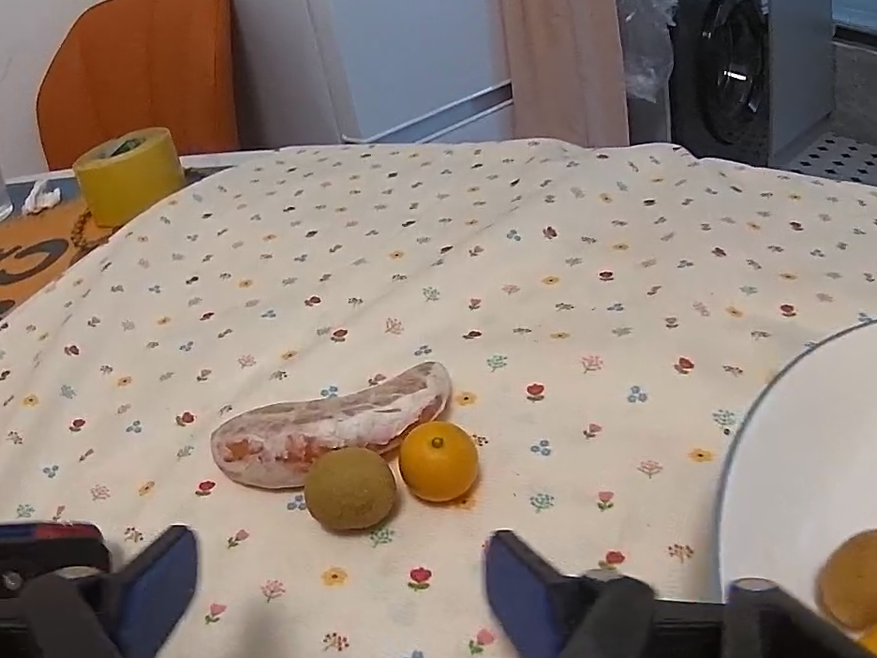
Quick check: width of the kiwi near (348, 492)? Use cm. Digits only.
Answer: 2.9
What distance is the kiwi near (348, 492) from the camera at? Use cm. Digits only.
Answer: 20.8
